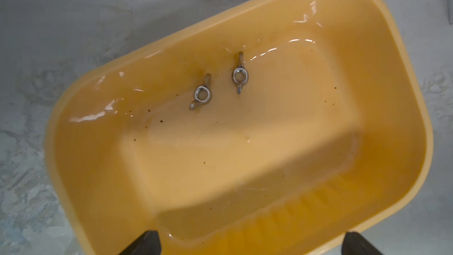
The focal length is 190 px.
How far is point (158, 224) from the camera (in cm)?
17.7
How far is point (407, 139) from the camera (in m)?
0.155
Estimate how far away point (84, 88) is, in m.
0.120
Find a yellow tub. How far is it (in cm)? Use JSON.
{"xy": [251, 177], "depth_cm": 18.6}
